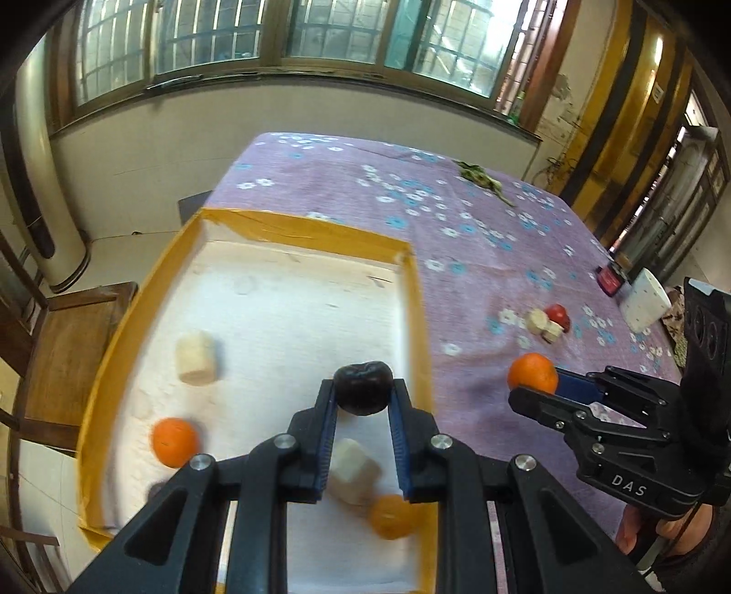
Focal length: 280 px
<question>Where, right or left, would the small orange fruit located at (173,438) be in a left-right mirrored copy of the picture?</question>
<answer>Right</answer>
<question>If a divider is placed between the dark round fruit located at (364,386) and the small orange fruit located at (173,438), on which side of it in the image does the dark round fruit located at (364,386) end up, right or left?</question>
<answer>Right</answer>
